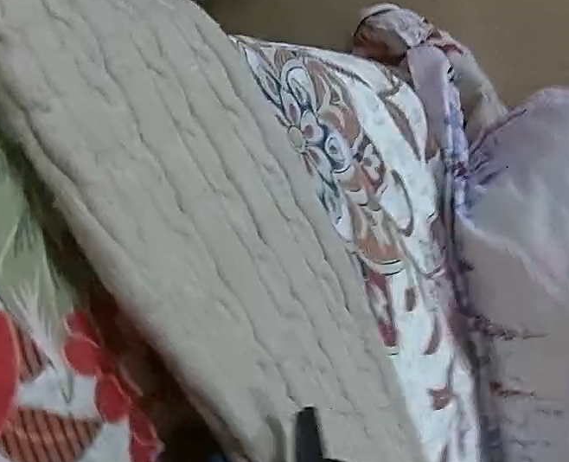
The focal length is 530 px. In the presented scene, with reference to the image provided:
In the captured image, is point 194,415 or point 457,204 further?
point 457,204

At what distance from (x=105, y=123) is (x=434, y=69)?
9.84 inches

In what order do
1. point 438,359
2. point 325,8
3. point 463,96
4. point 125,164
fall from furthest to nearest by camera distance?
1. point 325,8
2. point 463,96
3. point 438,359
4. point 125,164

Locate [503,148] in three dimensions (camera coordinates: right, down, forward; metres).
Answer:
(0.127, -0.051, 0.289)

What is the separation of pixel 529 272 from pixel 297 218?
16.6cm

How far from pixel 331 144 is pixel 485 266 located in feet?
0.400

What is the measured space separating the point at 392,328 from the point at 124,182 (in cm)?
14.2

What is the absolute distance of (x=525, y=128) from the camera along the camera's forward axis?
289 millimetres

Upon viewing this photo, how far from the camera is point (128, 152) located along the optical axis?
0.107 m

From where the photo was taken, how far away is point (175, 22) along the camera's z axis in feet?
0.454

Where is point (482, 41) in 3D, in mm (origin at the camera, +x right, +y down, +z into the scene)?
(151, -149, 372)

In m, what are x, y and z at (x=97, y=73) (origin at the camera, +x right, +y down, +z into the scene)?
(-0.040, -0.035, 0.107)

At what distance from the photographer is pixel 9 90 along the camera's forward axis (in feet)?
0.289

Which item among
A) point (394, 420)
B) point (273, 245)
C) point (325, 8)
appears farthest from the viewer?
point (325, 8)

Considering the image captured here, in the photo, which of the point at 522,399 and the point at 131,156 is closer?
the point at 131,156

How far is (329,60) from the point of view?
22.8cm

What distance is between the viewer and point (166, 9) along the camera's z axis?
137 millimetres

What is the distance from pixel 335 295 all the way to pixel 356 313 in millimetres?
12

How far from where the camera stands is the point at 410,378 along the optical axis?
220 millimetres

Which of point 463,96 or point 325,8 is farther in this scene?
point 325,8

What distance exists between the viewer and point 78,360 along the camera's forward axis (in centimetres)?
9.3

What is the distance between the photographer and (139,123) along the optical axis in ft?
0.371
